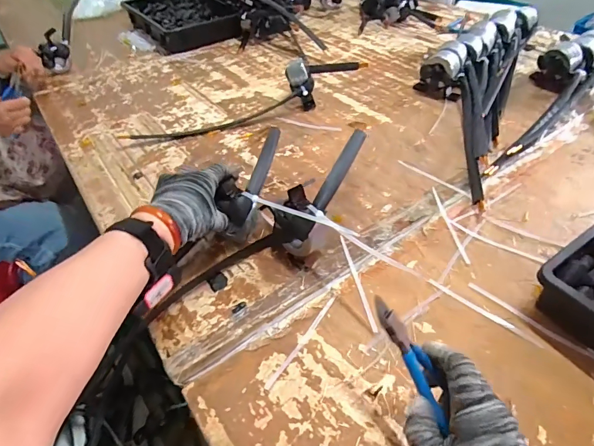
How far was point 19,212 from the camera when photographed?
82.4cm

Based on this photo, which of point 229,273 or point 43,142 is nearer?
point 229,273

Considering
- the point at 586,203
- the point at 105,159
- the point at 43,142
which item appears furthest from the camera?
the point at 43,142

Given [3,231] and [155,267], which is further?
[3,231]

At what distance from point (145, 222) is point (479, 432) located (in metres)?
0.333

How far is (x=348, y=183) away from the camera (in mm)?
603

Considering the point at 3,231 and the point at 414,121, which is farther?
the point at 3,231

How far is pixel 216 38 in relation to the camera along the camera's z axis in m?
1.064

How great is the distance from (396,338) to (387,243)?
0.211 m

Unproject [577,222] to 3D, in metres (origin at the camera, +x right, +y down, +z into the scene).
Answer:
(0.389, -0.001, 0.523)

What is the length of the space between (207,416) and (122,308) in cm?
14.0

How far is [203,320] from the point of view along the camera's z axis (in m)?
0.438

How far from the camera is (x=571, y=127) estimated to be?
682mm

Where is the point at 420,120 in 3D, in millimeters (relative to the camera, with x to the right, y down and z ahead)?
(238, -198, 728)

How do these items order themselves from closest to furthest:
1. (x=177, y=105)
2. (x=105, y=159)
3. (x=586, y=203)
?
(x=586, y=203), (x=105, y=159), (x=177, y=105)

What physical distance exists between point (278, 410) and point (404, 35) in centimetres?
101.2

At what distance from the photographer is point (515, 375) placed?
38.8cm

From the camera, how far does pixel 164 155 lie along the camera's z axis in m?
0.680

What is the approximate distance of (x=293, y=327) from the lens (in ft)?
1.432

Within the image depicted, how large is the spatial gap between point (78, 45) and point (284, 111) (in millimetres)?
728

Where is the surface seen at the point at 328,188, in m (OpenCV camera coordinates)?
(0.038, -0.042, 0.461)

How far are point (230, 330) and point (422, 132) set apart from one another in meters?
0.497

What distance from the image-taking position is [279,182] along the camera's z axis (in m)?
0.613
